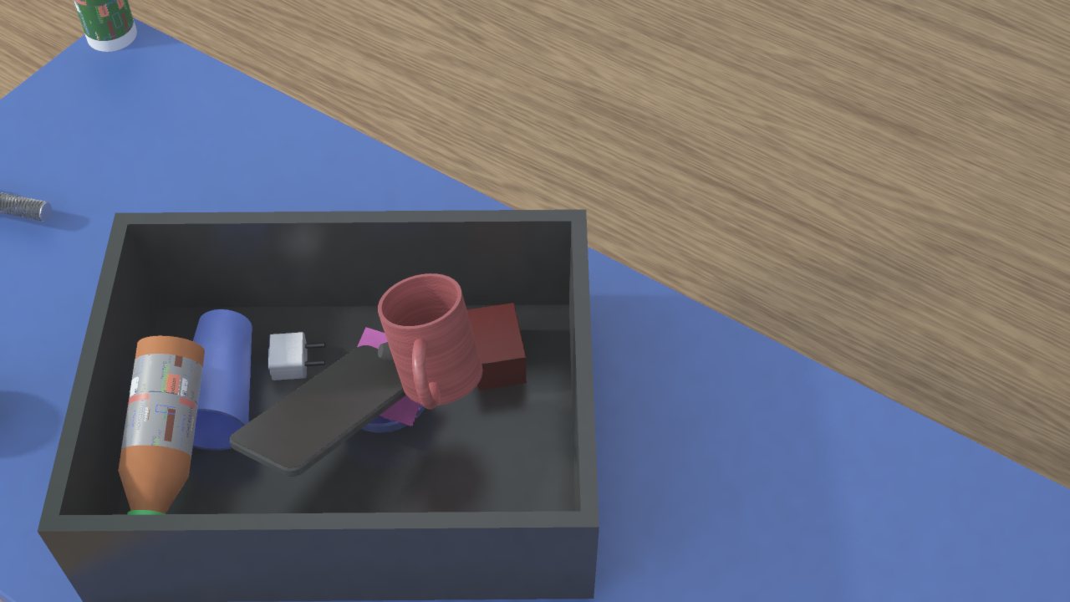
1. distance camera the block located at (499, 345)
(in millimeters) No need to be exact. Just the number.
1132
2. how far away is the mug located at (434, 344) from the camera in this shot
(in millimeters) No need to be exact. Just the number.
998
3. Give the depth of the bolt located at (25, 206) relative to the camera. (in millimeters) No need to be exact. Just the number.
1251
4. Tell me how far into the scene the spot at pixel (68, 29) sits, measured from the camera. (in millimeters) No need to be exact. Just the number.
2457
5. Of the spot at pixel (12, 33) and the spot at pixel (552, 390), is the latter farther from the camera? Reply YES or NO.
NO
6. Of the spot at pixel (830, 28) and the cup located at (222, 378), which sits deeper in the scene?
spot at pixel (830, 28)
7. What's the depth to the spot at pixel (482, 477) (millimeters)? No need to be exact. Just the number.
1101
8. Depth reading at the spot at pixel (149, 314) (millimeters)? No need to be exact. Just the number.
1176
